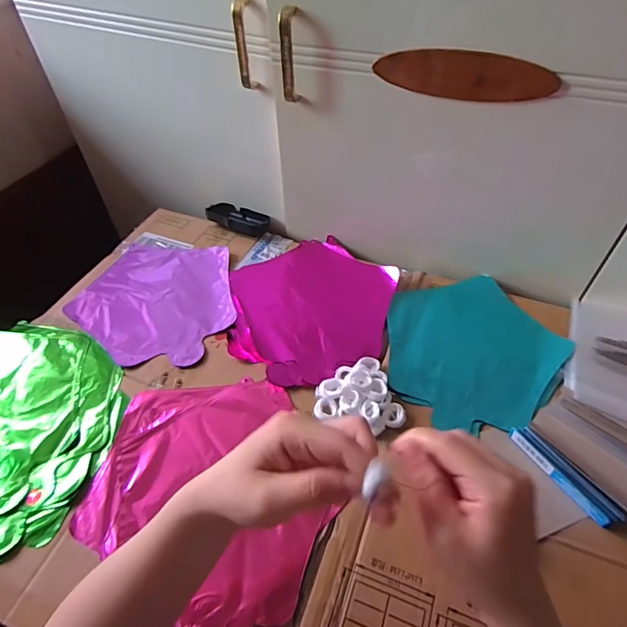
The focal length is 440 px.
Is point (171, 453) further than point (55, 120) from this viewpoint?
No

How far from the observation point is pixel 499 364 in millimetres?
570

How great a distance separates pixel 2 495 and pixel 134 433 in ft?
0.48

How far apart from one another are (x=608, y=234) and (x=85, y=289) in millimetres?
752

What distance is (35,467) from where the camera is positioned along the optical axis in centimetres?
49.4

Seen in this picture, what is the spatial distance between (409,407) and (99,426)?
36.5 cm

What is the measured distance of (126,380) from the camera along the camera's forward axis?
0.56 m

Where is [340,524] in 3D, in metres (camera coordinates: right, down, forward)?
(0.027, 0.212, 0.445)

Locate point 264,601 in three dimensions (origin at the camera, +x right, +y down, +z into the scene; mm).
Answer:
(-45, 265, 408)

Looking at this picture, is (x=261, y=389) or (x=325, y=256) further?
(x=325, y=256)

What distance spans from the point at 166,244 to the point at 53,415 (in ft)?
1.04

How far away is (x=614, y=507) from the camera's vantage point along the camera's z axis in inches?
16.61

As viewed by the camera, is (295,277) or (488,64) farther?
(295,277)

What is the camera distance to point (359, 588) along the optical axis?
0.41 metres

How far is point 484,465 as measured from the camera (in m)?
0.24

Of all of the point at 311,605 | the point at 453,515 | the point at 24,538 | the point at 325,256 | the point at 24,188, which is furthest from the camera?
the point at 24,188

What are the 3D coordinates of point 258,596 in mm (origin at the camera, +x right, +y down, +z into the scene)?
(-51, 262, 410)

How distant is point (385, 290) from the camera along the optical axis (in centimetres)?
65.1

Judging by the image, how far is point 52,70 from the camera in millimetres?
824

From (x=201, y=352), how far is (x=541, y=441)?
41.6cm

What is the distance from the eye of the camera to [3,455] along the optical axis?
0.50 metres

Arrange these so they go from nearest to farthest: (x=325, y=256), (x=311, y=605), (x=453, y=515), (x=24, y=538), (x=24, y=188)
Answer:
(x=453, y=515), (x=311, y=605), (x=24, y=538), (x=325, y=256), (x=24, y=188)

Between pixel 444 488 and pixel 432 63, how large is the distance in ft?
1.49
